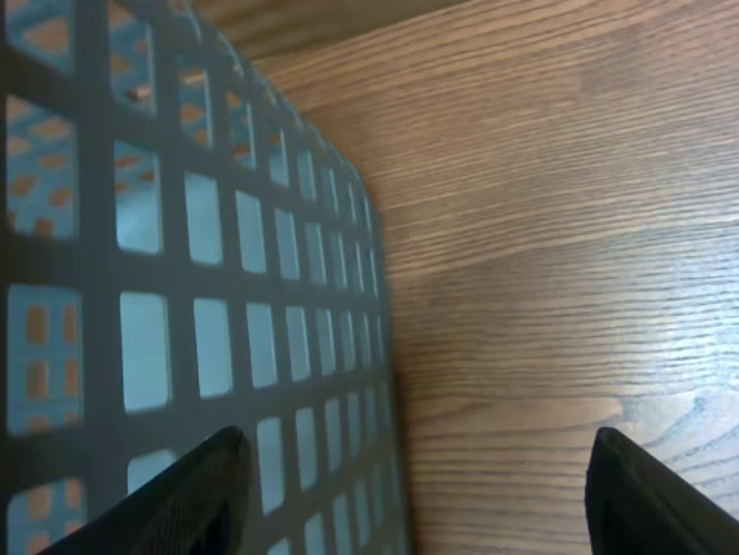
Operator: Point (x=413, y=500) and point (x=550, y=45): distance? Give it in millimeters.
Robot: 291 millimeters.
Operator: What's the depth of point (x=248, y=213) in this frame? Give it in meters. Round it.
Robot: 0.17 meters.
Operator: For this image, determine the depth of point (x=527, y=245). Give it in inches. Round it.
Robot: 11 inches.
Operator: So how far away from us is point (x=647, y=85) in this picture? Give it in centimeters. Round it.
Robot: 27 centimeters.
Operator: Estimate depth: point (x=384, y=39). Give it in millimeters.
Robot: 348 millimeters.
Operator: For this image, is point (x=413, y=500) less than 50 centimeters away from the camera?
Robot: Yes.
